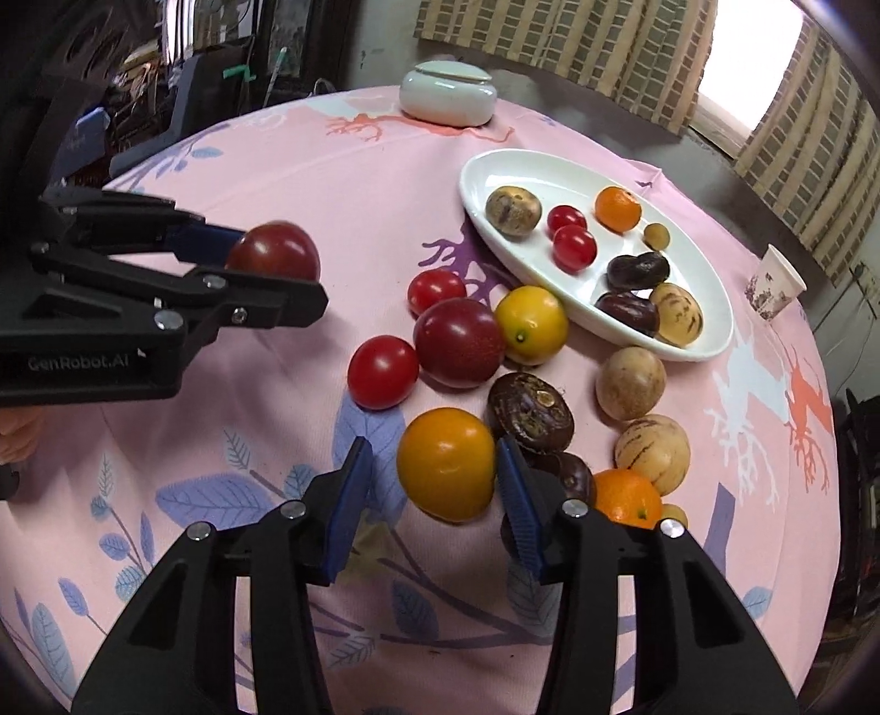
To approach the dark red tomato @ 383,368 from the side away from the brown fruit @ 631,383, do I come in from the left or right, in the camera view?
left
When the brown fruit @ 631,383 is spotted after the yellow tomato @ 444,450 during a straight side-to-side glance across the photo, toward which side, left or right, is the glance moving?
right
